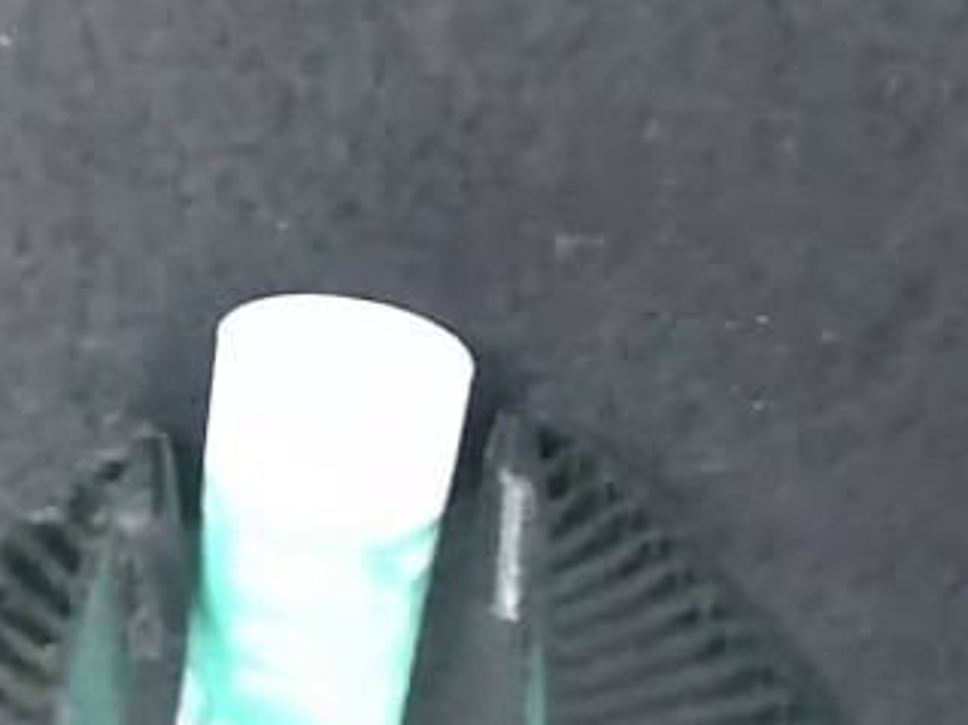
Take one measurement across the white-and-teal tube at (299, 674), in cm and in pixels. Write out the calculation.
Actual size: about 2.0 cm
Edges: (187, 662), (407, 687)
Apparent size = sqrt((407 - 187)^2 + (687 - 662)^2) = 221 px
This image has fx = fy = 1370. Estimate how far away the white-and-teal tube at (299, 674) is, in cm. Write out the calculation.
Distance from the camera = focal length * actual size / apparent size = 1370 * 2.0 / 221 = 12.4 cm
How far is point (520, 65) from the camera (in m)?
0.113
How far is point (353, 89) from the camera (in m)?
0.113
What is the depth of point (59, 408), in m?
0.124
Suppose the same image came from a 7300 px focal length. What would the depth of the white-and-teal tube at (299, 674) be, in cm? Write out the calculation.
Distance from the camera = focal length * actual size / apparent size = 7300 * 2.0 / 221 = 66.1 cm
